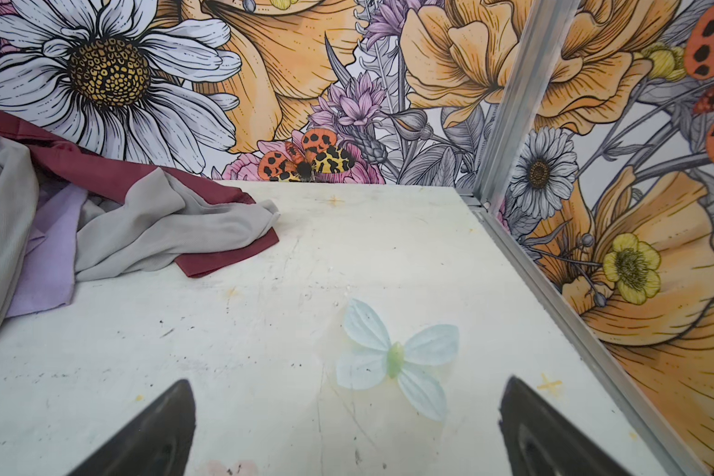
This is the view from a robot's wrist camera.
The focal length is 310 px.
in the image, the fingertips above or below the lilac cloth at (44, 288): below
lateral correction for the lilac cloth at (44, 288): left
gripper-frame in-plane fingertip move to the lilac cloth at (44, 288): 25.9 centimeters to the left; 8.2 centimeters down
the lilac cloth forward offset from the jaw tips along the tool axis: 15.5 centimeters
